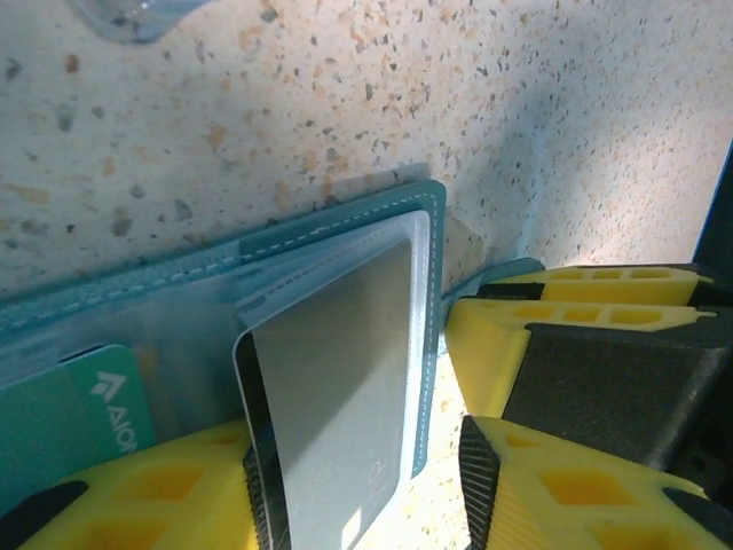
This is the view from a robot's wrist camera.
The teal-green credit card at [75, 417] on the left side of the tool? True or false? true
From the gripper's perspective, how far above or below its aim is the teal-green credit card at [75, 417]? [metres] 0.023 up
